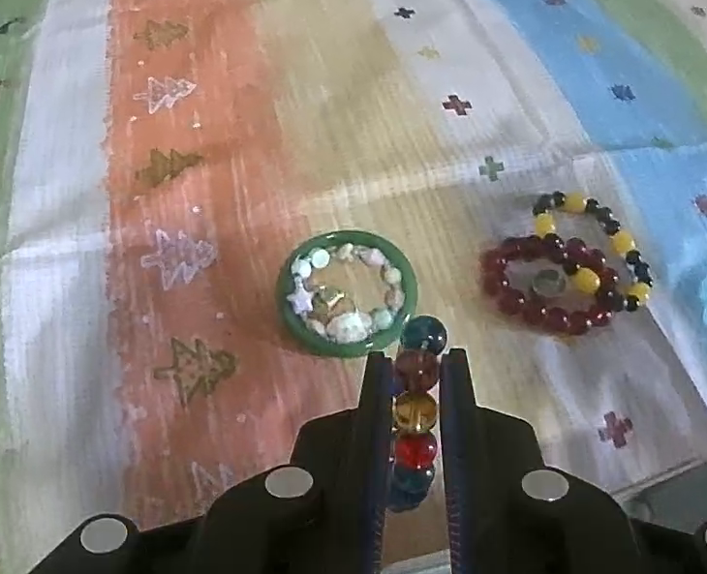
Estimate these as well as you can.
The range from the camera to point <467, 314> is 0.31 m.
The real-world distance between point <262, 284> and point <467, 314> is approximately 0.11 m.
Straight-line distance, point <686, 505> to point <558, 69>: 0.34 m.
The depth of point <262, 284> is 0.32 m.
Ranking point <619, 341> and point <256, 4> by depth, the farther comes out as point <256, 4>.
